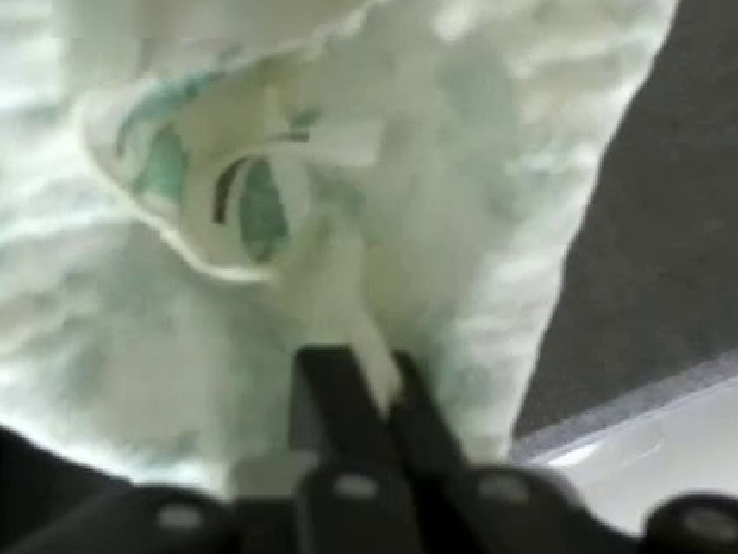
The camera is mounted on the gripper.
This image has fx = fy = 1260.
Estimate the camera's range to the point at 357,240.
Around 175 mm
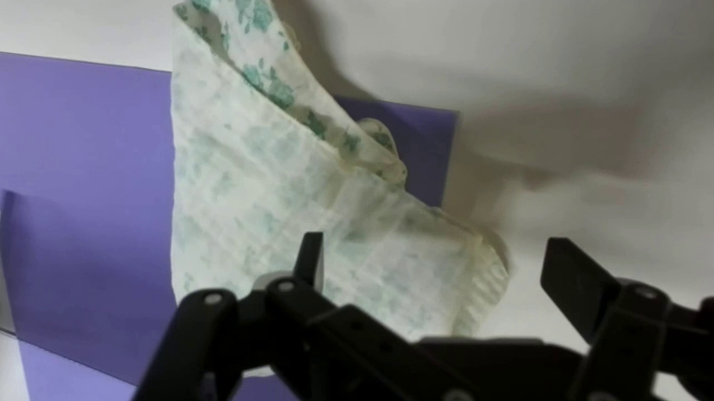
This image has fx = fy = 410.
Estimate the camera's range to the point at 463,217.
Around 225 mm
